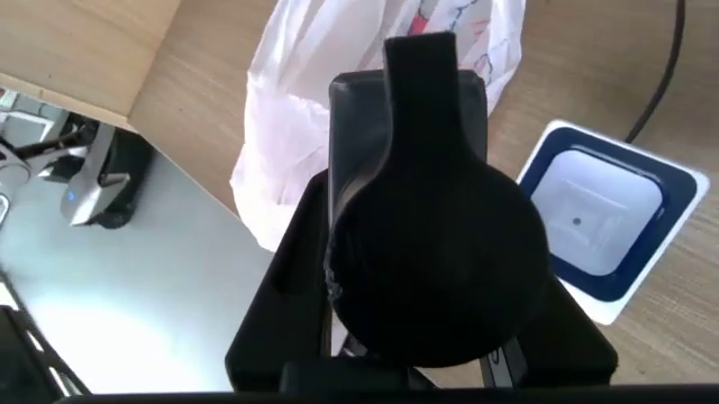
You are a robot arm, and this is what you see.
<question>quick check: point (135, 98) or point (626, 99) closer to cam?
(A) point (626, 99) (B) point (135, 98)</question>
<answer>A</answer>
